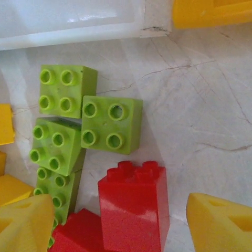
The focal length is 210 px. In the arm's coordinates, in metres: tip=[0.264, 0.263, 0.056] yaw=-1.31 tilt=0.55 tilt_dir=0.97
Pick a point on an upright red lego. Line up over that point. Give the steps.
Upright red lego: pixel (134, 202)
Where the gripper would land: (128, 194)
Gap right in the image ≈ 0.003 m
Gap up in the image ≈ -0.004 m
Image right, in the arm's axes = (cos(yaw), sin(yaw)) = (cos(-1.31), sin(-1.31)) = (0.258, -0.966)
Image up, in the arm's axes = (-sin(yaw), cos(yaw)) = (0.966, 0.258)
Move = gap right × image right + gap up × image up = 0.003 × (0.258, -0.966) + (-0.004) × (0.966, 0.258) = (-0.003, -0.004) m
New position = tip + move = (0.264, 0.263) + (-0.003, -0.004) = (0.261, 0.259) m
Length of the move = √((-0.003)² + (-0.004)²) = 0.005 m
Lined up already (within 0.02 m)? 0.005 < 0.02, so yes
